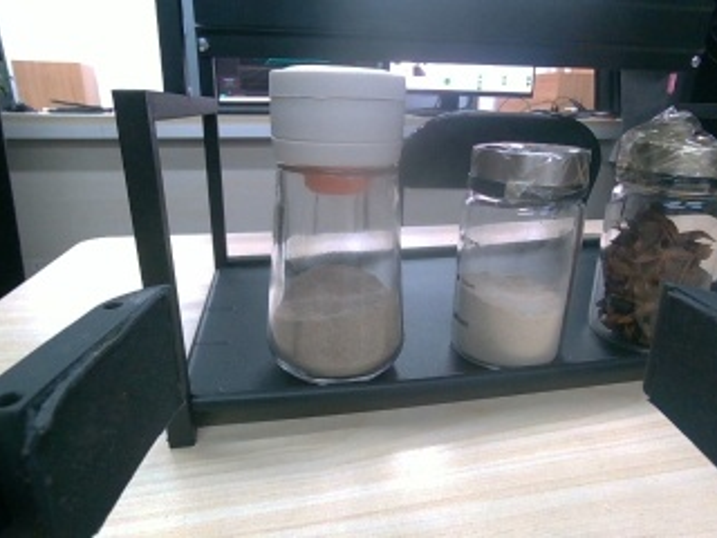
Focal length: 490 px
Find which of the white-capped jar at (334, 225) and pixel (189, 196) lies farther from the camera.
pixel (189, 196)
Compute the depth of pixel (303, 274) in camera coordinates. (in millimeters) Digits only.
245
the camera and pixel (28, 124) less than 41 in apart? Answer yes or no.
No
